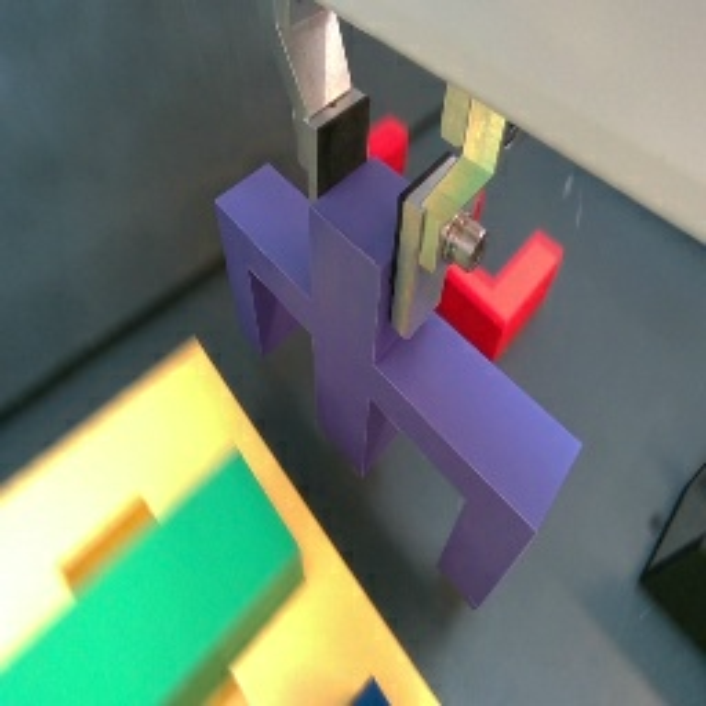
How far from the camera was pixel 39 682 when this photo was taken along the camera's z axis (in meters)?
0.118

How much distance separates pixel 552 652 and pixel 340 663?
11.6 centimetres

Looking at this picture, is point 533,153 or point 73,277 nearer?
point 73,277

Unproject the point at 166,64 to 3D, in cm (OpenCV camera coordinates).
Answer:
(-11.2, -13.8, 27.0)

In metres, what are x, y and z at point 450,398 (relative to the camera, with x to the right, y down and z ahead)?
(0.037, 0.011, 0.150)

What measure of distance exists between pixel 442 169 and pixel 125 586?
13.1 centimetres

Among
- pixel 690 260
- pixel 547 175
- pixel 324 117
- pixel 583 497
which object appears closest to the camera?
pixel 324 117

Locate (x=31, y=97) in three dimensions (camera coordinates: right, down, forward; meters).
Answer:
(-0.172, -0.106, 0.235)

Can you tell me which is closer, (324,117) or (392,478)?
(324,117)

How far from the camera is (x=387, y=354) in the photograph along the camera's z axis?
15.9 cm

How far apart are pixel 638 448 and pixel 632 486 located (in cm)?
2.2

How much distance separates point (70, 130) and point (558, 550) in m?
0.320

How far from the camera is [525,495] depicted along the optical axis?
0.439ft

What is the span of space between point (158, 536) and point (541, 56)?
13.8cm

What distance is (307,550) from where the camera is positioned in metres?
0.164

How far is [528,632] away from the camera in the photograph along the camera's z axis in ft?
0.670

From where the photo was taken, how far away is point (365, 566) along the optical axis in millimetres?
216

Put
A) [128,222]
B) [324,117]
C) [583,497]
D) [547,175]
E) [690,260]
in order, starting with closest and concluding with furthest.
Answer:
[324,117] → [583,497] → [128,222] → [690,260] → [547,175]

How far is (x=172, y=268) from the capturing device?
279 mm

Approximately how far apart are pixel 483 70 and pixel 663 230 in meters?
0.363

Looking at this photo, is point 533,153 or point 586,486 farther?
point 533,153

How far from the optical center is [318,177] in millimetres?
140

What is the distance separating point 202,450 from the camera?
0.181m
